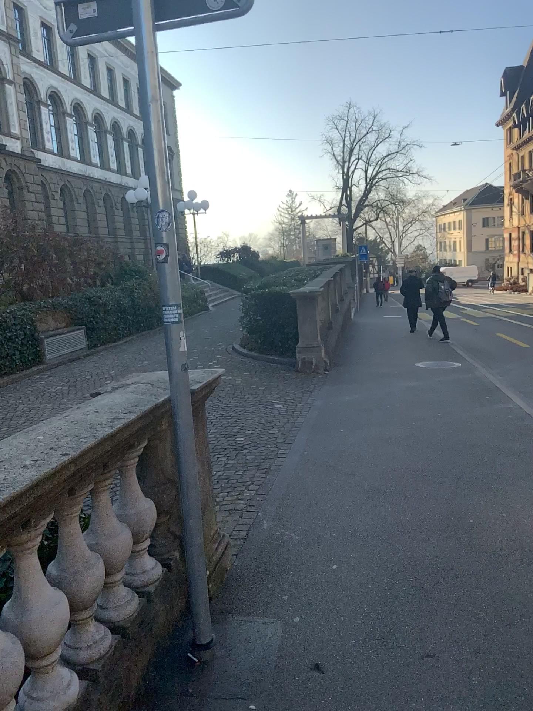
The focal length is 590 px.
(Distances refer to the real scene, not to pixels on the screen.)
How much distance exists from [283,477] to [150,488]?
5.92 feet

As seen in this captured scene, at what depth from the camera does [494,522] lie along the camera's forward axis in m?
3.57

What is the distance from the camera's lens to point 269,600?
279 cm

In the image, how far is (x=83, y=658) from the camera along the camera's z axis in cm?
199

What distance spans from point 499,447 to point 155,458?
3.29 metres

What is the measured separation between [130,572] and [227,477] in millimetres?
2141

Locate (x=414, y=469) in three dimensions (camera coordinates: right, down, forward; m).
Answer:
(1.13, 0.93, 4.51)

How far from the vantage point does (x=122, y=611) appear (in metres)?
2.20

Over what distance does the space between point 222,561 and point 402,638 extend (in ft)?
3.39

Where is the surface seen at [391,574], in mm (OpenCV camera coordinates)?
(637, 1147, 2979)

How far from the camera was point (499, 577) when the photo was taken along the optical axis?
2.93m

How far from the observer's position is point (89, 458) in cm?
184

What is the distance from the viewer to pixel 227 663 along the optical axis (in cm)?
234

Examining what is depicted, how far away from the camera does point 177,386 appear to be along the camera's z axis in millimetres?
2480

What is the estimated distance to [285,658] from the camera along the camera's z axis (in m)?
2.37

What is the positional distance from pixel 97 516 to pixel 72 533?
30 cm

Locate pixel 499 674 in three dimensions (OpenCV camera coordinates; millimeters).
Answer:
(890, 1242, 2240)
